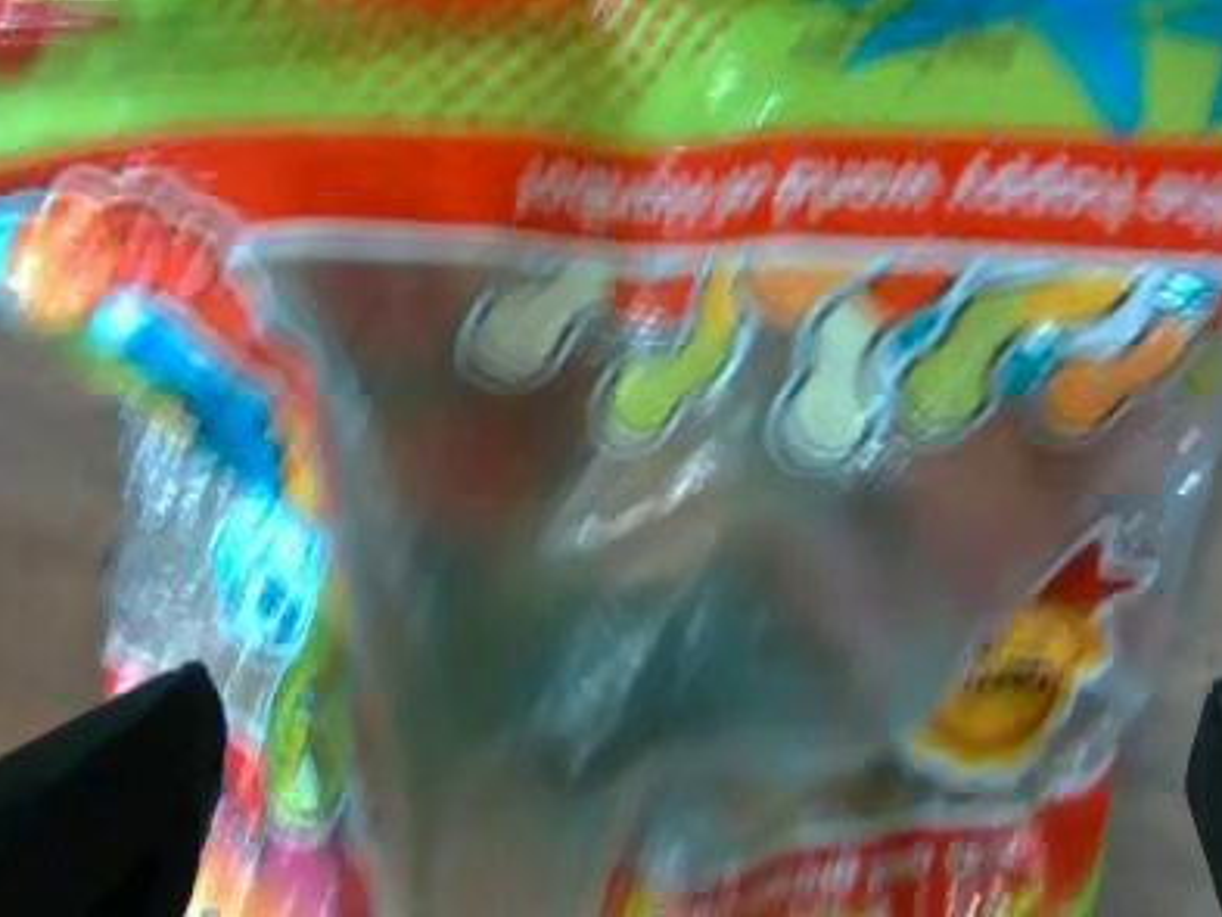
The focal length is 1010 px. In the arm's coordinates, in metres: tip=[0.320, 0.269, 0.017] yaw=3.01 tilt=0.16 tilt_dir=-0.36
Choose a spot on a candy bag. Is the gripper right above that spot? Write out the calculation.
Candy bag: pixel (747, 390)
Spot straight below the gripper: (729, 616)
Offset right in the picture ~ 0.002 m
Offset up in the picture ~ 0.026 m
Picture right, in the arm's axes = (cos(yaw), sin(yaw)) = (cos(3.01), sin(3.01)) = (-0.991, 0.131)
Picture up, in the arm's axes = (-sin(yaw), cos(yaw)) = (-0.131, -0.991)
Move = offset right * picture right + offset up * picture up = 0.002 * (-0.991, 0.131) + 0.026 * (-0.131, -0.991) = (-0.005, -0.026) m
New position = tip + move = (0.320, 0.269) + (-0.005, -0.026) = (0.315, 0.243) m
Length of the move = sqrt((-0.005)**2 + (-0.026)**2) = 0.026 m
Lined up (within 0.02 m)? 0.026 >= 0.02, so no
